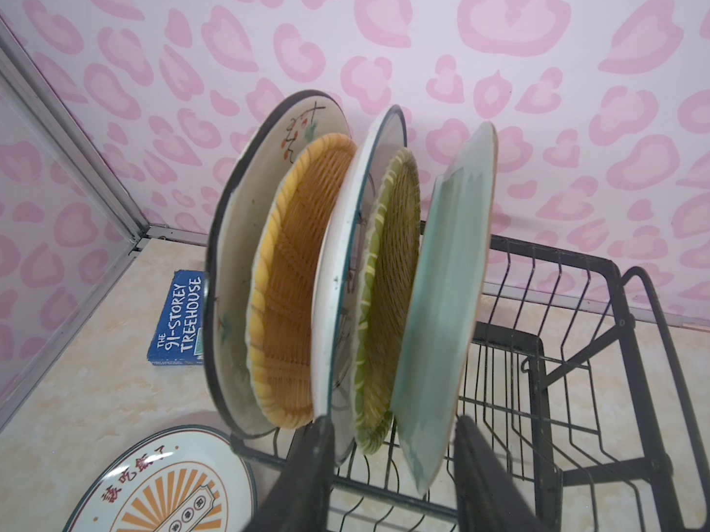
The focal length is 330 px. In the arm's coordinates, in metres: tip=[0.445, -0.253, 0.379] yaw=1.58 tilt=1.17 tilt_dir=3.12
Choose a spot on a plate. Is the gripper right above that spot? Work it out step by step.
Plate: pixel (457, 236)
Going straight down, the gripper lands at: (373, 491)
Error right in the picture ≈ 0.027 m
Error up in the picture ≈ 0.064 m
Picture right, in the arm's axes = (cos(yaw), sin(yaw)) = (cos(1.58), sin(1.58)) = (-0.009, 1.000)
Picture up, in the arm's axes = (-sin(yaw), cos(yaw)) = (-1.000, -0.009)
Move = error right · picture right + error up · picture up = 0.027 · (-0.009, 1.000) + 0.064 · (-1.000, -0.009) = (-0.064, 0.026) m
Target = tip + move = (0.445, -0.253) + (-0.064, 0.026) = (0.381, -0.227) m
Length of the move = √((-0.064)² + 0.026²) = 0.069 m
Lined up (within 0.02 m)? 0.069 ≥ 0.02, so no
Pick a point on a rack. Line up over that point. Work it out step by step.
Rack: pixel (534, 382)
Going straight down, the gripper lands at: (373, 491)
Error right in the picture ≈ 0.215 m
Error up in the picture ≈ 0.129 m
Picture right, in the arm's axes = (cos(yaw), sin(yaw)) = (cos(1.58), sin(1.58)) = (-0.009, 1.000)
Picture up, in the arm's axes = (-sin(yaw), cos(yaw)) = (-1.000, -0.009)
Move = error right · picture right + error up · picture up = 0.215 · (-0.009, 1.000) + 0.129 · (-1.000, -0.009) = (-0.131, 0.214) m
Target = tip + move = (0.445, -0.253) + (-0.131, 0.214) = (0.314, -0.039) m
Length of the move = √((-0.131)² + 0.214²) = 0.251 m
Lined up to begin with (within 0.02 m)? 0.251 ≥ 0.02, so no
